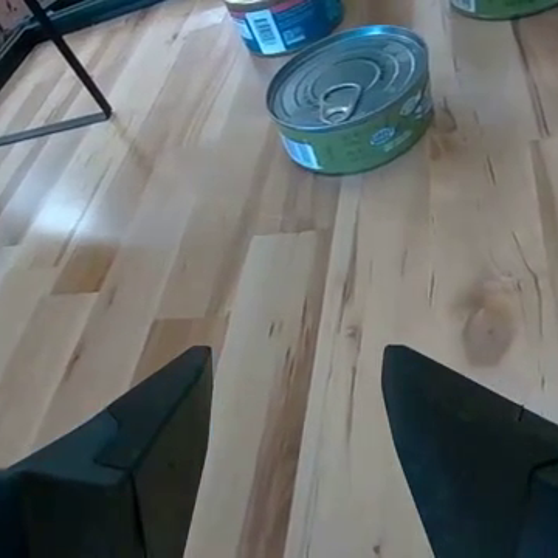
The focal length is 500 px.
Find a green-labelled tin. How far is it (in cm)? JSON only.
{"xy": [352, 95], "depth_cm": 25.0}
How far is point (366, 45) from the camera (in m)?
0.269
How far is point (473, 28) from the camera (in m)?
0.296
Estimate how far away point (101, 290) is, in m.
0.281
